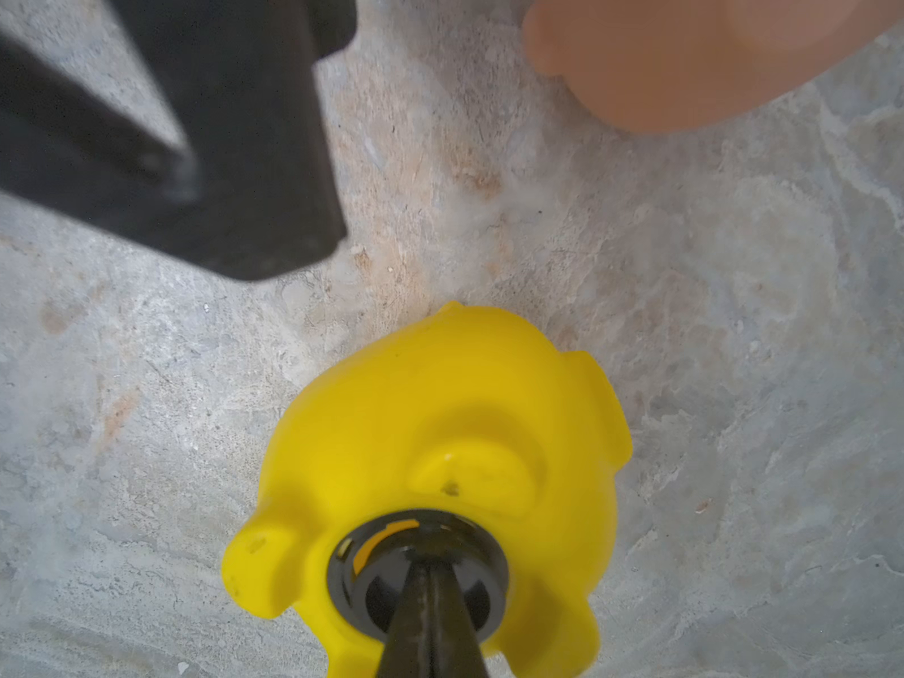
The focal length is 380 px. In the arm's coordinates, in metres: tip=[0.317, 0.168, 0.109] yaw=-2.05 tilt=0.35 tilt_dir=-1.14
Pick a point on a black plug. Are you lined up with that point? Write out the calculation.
Black plug: pixel (347, 579)
Going straight down, the gripper lands at: (386, 427)
Gap right in the picture ≈ -0.020 m
Gap up in the picture ≈ 0.003 m
Picture right, in the arm's axes = (cos(yaw), sin(yaw)) = (cos(-2.05), sin(-2.05)) = (-0.461, -0.887)
Picture up, in the arm's axes = (-sin(yaw), cos(yaw)) = (0.887, -0.461)
Move = gap right × picture right + gap up × picture up = -0.020 × (-0.461, -0.887) + 0.003 × (0.887, -0.461) = (0.012, 0.016) m
Goal = tip + move = (0.317, 0.168) + (0.012, 0.016) = (0.329, 0.184) m
Length of the move = √(0.012² + 0.016²) = 0.02000 m
Lined up (within 0.02 m)? 0.02000 ≥ 0.02, so no
